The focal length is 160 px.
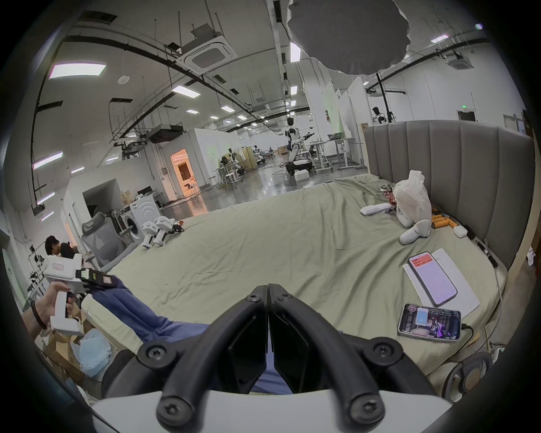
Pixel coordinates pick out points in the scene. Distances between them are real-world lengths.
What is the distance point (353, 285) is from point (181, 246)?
85.5 centimetres

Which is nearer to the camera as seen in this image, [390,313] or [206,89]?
[390,313]

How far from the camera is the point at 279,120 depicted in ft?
21.237

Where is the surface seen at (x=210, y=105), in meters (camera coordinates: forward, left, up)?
(6.076, 2.892, 5.314)

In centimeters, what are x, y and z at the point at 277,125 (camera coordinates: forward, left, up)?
(657.7, -32.7, 416.4)

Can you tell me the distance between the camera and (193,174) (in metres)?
6.795

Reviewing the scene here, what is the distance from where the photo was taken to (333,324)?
0.840ft

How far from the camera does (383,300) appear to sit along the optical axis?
25.8cm

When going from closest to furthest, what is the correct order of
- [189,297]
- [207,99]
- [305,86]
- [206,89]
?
[189,297], [305,86], [206,89], [207,99]

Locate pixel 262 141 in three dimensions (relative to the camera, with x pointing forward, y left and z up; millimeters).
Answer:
(6816, 381, 3429)

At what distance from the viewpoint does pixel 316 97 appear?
4.625 metres

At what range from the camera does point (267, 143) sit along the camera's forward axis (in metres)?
6.808

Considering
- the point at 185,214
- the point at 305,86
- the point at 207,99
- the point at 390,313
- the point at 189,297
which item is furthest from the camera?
the point at 207,99

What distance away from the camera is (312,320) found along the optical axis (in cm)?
6.4

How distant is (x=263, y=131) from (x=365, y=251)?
7467 millimetres

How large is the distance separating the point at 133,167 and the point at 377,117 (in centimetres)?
971.7

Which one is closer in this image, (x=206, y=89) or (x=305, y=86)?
(x=305, y=86)

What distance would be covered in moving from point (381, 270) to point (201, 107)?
8589mm

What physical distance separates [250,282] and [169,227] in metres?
0.865

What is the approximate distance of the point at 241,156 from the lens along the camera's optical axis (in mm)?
6895

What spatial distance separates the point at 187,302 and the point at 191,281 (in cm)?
10.5

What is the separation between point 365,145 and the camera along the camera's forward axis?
95.2 cm

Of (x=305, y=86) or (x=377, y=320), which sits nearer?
(x=377, y=320)
